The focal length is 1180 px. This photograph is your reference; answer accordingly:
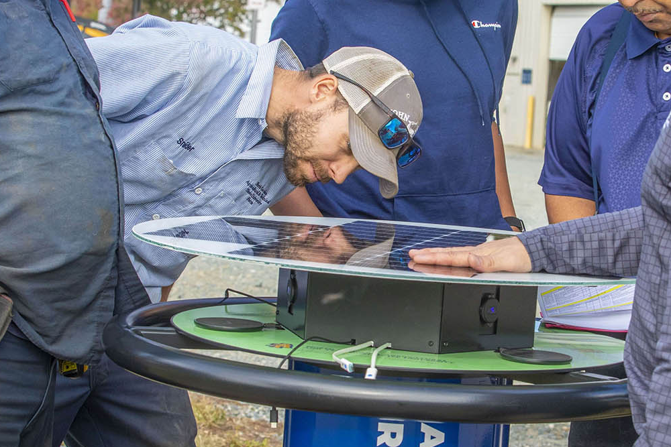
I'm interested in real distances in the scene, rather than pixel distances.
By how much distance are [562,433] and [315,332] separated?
13.4 feet

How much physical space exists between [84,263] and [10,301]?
17 cm

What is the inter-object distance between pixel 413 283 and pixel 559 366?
307 millimetres

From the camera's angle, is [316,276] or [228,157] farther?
[228,157]

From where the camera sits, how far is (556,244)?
2147mm

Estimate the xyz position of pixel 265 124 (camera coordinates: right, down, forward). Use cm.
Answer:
(-16, -23, 279)

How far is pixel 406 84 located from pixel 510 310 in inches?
28.6

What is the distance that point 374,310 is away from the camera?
6.55ft

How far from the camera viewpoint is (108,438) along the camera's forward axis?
2.81 m

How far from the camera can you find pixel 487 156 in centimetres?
329

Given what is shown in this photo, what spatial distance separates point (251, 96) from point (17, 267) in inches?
28.8

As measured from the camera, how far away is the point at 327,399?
180cm

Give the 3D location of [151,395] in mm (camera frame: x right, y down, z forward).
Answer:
(-422, 398, 2779)

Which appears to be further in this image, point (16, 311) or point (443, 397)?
point (16, 311)

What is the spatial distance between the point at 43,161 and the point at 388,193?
3.16ft

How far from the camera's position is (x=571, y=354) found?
2199mm

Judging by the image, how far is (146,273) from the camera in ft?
9.18

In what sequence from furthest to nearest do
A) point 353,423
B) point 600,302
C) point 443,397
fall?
point 600,302 → point 353,423 → point 443,397

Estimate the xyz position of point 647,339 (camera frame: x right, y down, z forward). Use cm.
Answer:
(45, 17, 167)

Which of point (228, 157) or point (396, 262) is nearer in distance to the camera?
point (396, 262)

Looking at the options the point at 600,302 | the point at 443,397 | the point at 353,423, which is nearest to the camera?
the point at 443,397

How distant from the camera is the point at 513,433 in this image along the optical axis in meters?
5.84

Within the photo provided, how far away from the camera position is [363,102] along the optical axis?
8.51 feet
